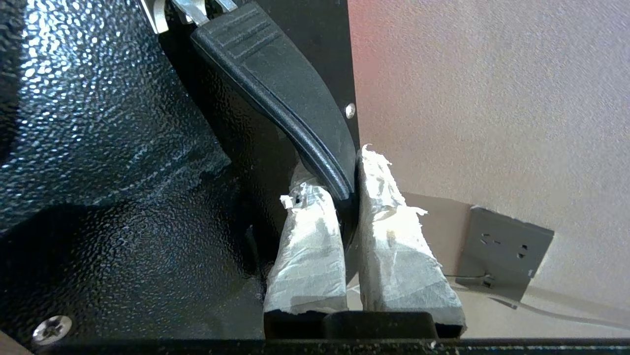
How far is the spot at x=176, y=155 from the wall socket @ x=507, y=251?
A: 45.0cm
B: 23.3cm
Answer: A: 45.0cm
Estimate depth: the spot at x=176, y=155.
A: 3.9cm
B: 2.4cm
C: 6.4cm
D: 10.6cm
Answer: D: 10.6cm
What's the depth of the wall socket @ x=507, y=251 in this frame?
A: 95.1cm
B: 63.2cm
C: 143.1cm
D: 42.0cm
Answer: D: 42.0cm
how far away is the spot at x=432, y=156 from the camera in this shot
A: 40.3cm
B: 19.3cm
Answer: A: 40.3cm
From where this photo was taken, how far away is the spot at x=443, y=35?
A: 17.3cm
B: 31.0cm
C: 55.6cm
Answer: B: 31.0cm
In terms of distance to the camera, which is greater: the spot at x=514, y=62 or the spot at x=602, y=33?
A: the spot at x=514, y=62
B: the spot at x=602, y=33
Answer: A: the spot at x=514, y=62
